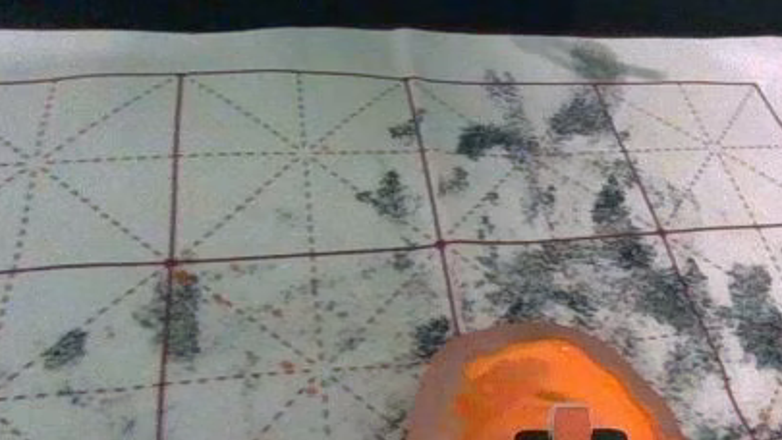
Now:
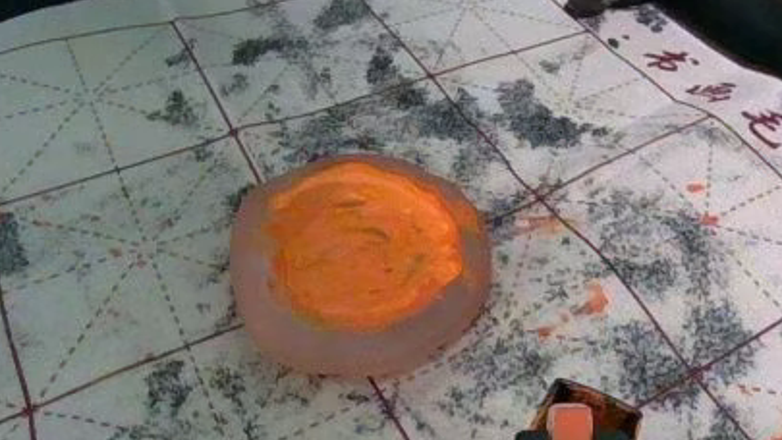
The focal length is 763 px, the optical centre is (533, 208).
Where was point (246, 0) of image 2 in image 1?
[485, 73]
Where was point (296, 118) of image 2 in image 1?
[508, 245]
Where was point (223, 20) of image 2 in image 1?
[457, 91]
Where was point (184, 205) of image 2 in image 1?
[370, 324]
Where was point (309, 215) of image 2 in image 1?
[504, 397]
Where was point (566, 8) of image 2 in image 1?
out of view
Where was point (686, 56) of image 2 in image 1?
out of view
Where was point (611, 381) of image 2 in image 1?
out of view
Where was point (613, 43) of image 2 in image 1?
out of view
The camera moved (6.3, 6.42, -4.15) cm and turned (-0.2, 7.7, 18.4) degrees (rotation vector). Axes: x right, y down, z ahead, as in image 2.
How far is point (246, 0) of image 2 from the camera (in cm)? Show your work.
Match in image 1: (485, 73)
Lens distortion: small
With the camera's turn undone = (485, 73) rotated by (0.2, -7.7, -18.4) degrees = (340, 107)
Parallax in y = 107 − 0 = 107 px
Pixels from centre = 107 − 208 = -101 px
Depth = (focal length × move down − pixels from centre × move ahead) / parallax = (763 × 6.42 − (-101) × (-4.15)) / 107 = (4898.46 − 419.15) / 107 = 4479.31 / 107 = 41.9 cm
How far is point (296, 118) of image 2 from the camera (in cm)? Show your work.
Match in image 1: (508, 245)
Lens distortion: small
With the camera's turn undone = (508, 245) rotated by (0.2, -7.7, -18.4) degrees = (419, 265)
Parallax in y = 265 − 118 = 147 px
Pixels from centre = 265 − 208 = 57 px
Depth = (focal length × move down − pixels from centre × move ahead) / parallax = (763 × 6.42 − 57 × (-4.15)) / 147 = (4898.46 − (-236.55)) / 147 = 5135.01 / 147 = 34.9 cm
